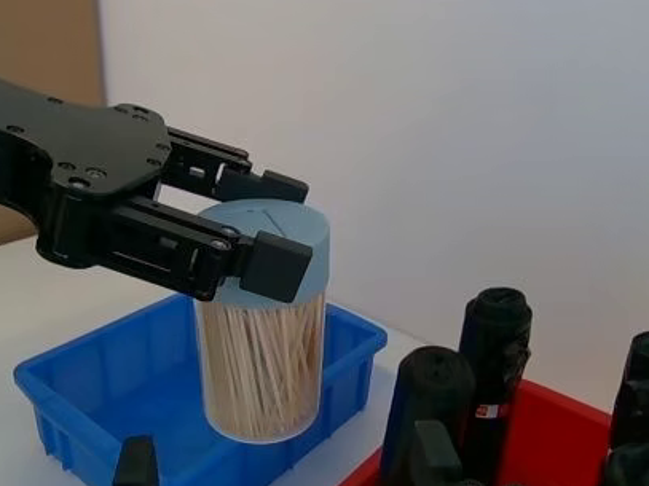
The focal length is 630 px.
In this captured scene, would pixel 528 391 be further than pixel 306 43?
No

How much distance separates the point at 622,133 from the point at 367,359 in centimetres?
25.0

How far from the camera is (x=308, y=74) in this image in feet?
2.079

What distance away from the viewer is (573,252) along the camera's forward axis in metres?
0.522

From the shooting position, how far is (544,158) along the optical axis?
1.687 feet

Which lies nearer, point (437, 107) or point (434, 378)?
point (434, 378)

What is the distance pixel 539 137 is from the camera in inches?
20.13

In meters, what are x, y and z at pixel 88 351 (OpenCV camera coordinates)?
(-0.184, 0.084, 0.474)

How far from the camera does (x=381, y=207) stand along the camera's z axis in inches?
24.69

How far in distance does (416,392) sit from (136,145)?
0.576 feet

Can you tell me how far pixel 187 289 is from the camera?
179 millimetres

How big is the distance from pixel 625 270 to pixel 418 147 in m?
0.198

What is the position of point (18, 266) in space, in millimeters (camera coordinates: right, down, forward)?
(-362, 28, 713)

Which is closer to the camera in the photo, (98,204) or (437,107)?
(98,204)

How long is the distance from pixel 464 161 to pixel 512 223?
0.067 metres

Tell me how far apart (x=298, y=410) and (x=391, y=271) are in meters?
0.421

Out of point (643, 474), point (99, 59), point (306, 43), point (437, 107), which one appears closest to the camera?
point (643, 474)

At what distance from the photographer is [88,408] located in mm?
489

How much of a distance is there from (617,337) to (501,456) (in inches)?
6.49

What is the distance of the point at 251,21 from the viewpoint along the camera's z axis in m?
0.659

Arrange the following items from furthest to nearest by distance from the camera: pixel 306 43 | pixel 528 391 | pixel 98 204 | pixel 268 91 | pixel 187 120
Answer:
1. pixel 187 120
2. pixel 268 91
3. pixel 306 43
4. pixel 528 391
5. pixel 98 204

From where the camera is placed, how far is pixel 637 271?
1.625 feet

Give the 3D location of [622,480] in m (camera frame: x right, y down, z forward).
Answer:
(0.117, 0.094, 0.255)
